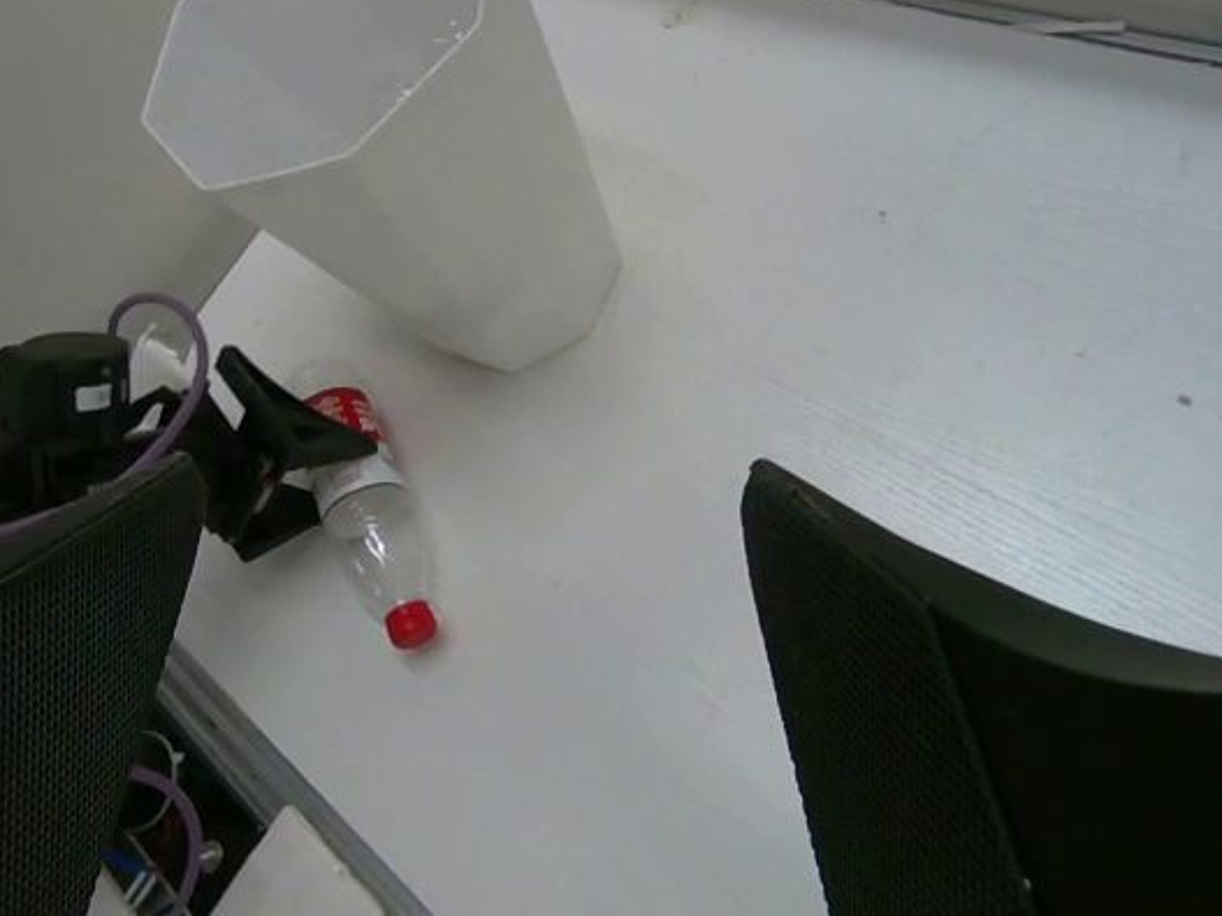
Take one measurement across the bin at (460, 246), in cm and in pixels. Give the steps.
Real span ≈ 19.7 cm
Edge pixels: (221, 198), (557, 77)
Span in the image = √((557 − 221)² + (198 − 77)²) = 357 px
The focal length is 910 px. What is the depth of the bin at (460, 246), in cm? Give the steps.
Distance from the camera = focal length × real span ÷ span in the image = 910 × 19.7 ÷ 357 = 50.2 cm
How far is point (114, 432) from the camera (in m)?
0.526
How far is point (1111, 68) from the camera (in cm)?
59.0
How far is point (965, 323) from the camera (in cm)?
55.7
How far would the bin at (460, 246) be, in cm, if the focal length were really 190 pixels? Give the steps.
Distance from the camera = focal length × real span ÷ span in the image = 190 × 19.7 ÷ 357 = 10.5 cm
